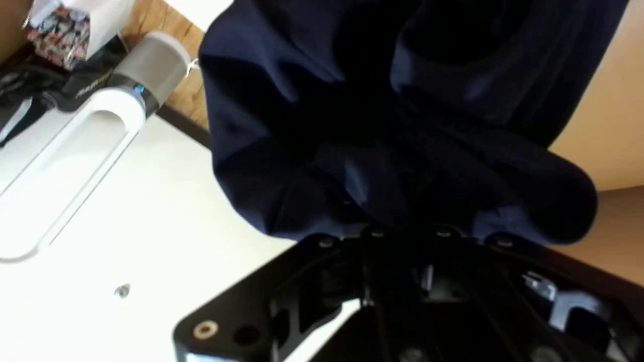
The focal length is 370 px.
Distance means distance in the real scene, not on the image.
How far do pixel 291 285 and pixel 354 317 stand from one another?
0.02 meters

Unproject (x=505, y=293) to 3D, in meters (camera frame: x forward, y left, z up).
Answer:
(0.090, -0.044, -0.027)

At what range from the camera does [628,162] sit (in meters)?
0.75

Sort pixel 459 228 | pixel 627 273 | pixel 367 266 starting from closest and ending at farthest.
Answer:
pixel 367 266
pixel 459 228
pixel 627 273

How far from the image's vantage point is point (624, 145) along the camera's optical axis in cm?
71.8

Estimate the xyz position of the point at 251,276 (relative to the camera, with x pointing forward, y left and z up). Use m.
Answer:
(0.104, 0.021, -0.027)

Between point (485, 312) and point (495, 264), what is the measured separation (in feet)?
0.08

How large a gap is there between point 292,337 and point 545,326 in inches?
2.56

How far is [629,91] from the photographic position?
62.9 cm

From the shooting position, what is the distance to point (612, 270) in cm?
81.7

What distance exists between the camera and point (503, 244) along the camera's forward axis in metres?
0.12

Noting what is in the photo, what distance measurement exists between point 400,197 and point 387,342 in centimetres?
7.5

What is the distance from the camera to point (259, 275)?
4.12 inches

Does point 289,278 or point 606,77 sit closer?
point 289,278

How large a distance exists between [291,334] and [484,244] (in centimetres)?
7.0

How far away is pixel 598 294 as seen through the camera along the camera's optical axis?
0.317 feet

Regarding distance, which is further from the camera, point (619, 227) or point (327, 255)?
point (619, 227)

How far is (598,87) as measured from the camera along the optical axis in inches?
25.31

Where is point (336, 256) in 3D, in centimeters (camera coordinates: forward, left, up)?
(12.0, -0.4, -2.4)

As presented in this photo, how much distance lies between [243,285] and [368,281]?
0.111 ft

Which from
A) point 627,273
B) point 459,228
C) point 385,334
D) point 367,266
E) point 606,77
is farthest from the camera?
point 627,273

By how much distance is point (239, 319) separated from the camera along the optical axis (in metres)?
0.09

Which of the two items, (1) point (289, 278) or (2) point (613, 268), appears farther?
(2) point (613, 268)
